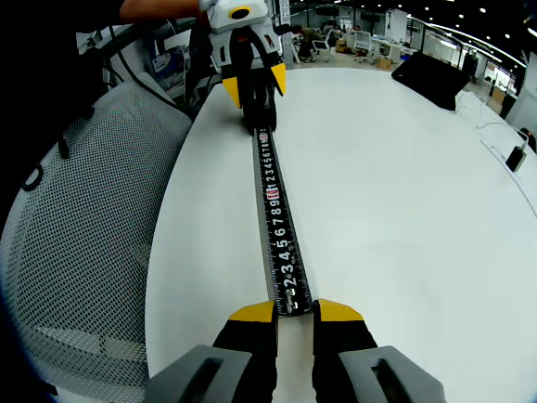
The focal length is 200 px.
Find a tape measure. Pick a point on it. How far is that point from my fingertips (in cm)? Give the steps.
Where the fingertips would meet: pixel (302, 293), depth ≈ 12.5 cm
Tape measure: pixel (285, 265), depth ≈ 13.5 cm
Forward = object depth - fingertip depth = 13.5 - 12.5 = 1.0 cm
Right of the fingertips ≈ -1.2 cm
Down from the fingertips ≈ -1.8 cm
Distance = √(forward² + right² + down²) = √(1.0² + (-1.2)² + (-1.8)²) = 2.4 cm
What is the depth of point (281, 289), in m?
0.121
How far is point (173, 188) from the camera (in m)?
0.206
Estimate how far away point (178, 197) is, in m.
0.195
